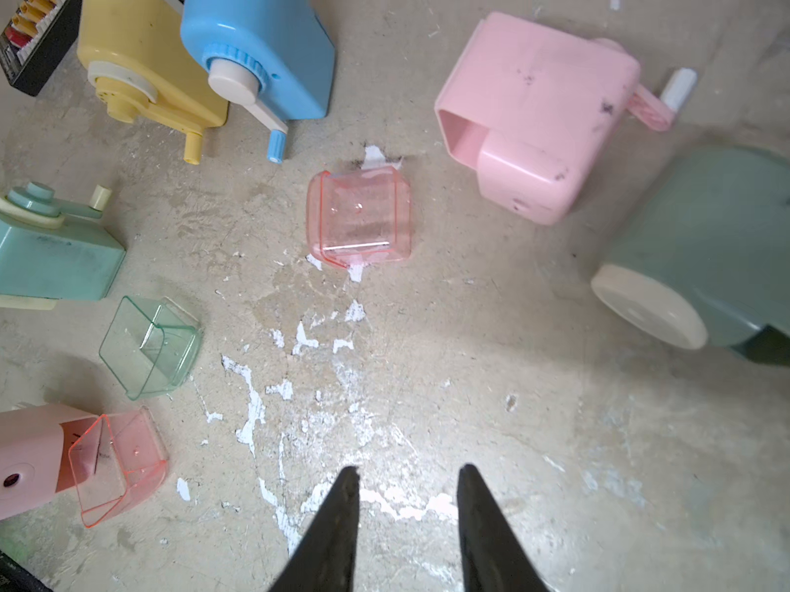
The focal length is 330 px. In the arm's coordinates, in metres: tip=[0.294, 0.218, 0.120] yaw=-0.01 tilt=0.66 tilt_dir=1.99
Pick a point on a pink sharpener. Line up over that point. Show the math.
Pink sharpener: at (533, 112)
Spot straight below the gripper: (462, 410)
Error right in the picture ≈ 0.042 m
Error up in the picture ≈ 0.132 m
Picture right, in the arm's axes = (cos(yaw), sin(yaw)) = (cos(-0.01), sin(-0.01)) = (1.000, -0.010)
Picture up, in the arm's axes = (-sin(yaw), cos(yaw)) = (0.010, 1.000)
Move = error right · picture right + error up · picture up = 0.042 · (1.000, -0.010) + 0.132 · (0.010, 1.000) = (0.043, 0.132) m
Goal = tip + move = (0.294, 0.218) + (0.043, 0.132) = (0.337, 0.350) m
Length of the move = √(0.043² + 0.132²) = 0.139 m
Lined up to begin with (within 0.02 m)? 0.139 ≥ 0.02, so no
